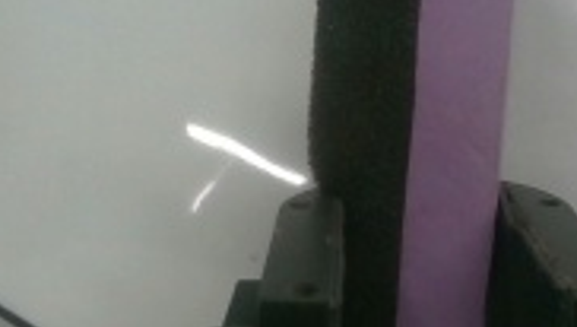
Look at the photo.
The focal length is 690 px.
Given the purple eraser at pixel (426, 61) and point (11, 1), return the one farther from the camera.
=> point (11, 1)
